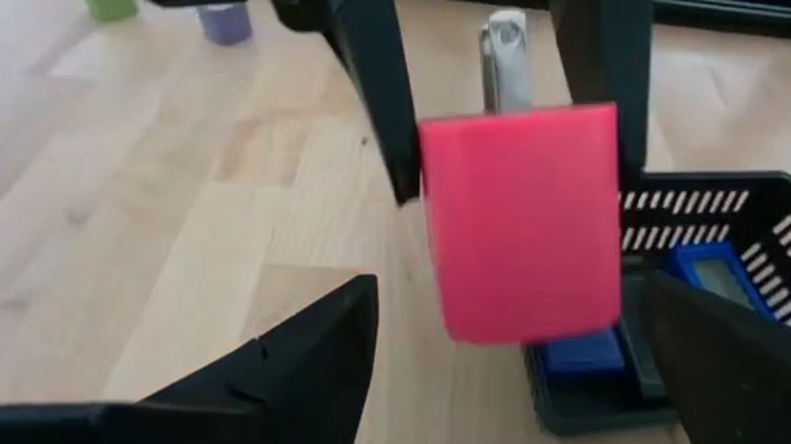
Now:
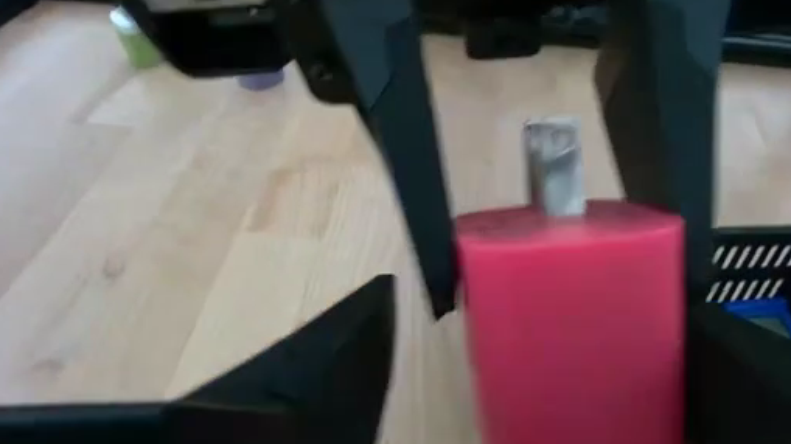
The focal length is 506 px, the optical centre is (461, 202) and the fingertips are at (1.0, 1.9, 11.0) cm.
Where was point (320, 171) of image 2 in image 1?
[289, 123]
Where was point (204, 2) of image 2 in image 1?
out of view
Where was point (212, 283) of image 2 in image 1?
[179, 228]
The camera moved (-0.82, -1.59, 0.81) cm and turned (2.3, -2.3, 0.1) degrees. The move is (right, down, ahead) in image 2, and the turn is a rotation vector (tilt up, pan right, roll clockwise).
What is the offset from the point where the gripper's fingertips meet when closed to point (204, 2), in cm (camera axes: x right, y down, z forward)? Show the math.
In image 1: out of view, so can't triangulate
Depth ≈ 11.6 cm
Right of the camera = (x − centre x) × depth / focal length = (204 − 461) × 11.6 / 506 = -5.9 cm
Down from the camera = (y − centre y) × depth / focal length = (2 − 202) × 11.6 / 506 = -4.6 cm
Offset = (right, down, depth) − fingertips = (-5.9, -4.6, 11.6) − (1.0, 1.9, 11.0) = (-6.9, -6.5, 0.6) cm
Between the fingers? no
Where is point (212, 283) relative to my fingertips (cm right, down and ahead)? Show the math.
In image 1: (179, 228)
Lens distortion: small
Without the rotation = (179, 228) rotated by (-2.3, 2.3, -0.1) degrees = (204, 248)
Disparity in y = 248 − 283 = -35 px
Pixels from centre = 248 − 202 = 46 px
Depth = (focal length × move down − pixels from centre × move ahead) / disparity = (506 × (-1.59) − 46 × 0.81) / (-35) = (-804.54 − 37.26) / (-35) = -841.8 / (-35) = 24.1 cm
Right of the camera = (x − centre x) × depth / focal length = (212 − 461) × 24.1 / 506 = -11.9 cm
Down from the camera = (y − centre y) × depth / focal length = (283 − 202) × 24.1 / 506 = 3.9 cm
Offset = (right, down, depth) − fingertips = (-11.9, 3.9, 24.1) − (1.0, 1.9, 11.0) = (-12.9, 2.0, 13.1) cm
Between the fingers? no
